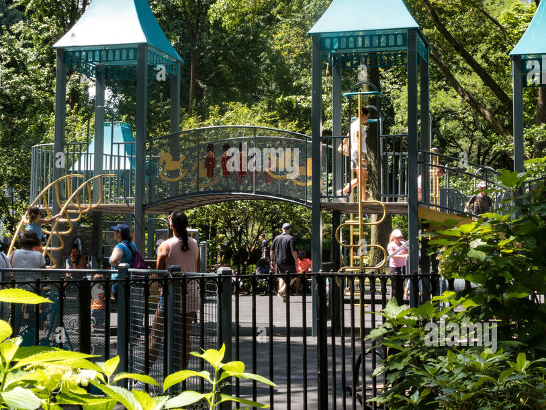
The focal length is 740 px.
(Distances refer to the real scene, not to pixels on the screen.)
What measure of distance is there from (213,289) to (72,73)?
1269 inches

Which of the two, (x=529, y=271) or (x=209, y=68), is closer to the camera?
(x=529, y=271)

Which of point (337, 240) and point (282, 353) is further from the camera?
point (337, 240)

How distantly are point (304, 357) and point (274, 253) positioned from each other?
12.5 metres

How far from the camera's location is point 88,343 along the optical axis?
5.87m

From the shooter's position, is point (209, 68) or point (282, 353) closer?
point (282, 353)

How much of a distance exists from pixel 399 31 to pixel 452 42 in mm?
10445

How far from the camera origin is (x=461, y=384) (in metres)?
3.96

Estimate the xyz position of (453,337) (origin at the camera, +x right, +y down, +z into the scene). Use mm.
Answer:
(1123, 824, 4660)

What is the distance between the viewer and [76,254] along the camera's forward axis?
1740cm

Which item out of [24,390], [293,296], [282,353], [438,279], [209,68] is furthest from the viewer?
[209,68]

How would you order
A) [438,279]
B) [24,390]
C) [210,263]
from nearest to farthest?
[24,390] → [438,279] → [210,263]

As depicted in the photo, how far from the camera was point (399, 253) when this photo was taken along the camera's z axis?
54.0 feet

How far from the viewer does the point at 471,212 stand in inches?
639

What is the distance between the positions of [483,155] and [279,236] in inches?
951

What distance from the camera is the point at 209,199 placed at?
55.3ft

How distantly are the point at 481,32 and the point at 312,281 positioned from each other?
2427 centimetres

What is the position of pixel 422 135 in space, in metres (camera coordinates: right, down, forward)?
(3.31, -1.54, 16.46)

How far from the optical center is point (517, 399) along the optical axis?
3.99 metres

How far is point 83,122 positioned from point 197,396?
3212 centimetres

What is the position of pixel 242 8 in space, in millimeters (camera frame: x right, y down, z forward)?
(-939, -6102, 22997)

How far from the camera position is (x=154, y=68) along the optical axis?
19.8 metres

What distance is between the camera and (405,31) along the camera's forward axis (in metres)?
14.3
